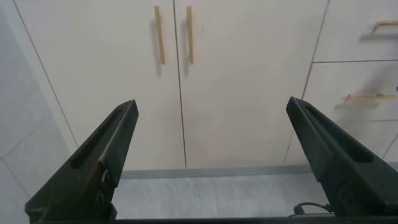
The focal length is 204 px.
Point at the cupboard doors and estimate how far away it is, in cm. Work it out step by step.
Pixel: (174, 74)
Edges: (52, 87), (178, 78)
Apparent size = √((178 - 52)² + (87 - 78)²) = 126 px
Actual size ≈ 39.0 cm
Depth = focal length · actual size / apparent size = 204 · 39.0 / 126 = 63.1 cm
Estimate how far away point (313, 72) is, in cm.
60.6
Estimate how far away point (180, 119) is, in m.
0.692
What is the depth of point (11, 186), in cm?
54.9
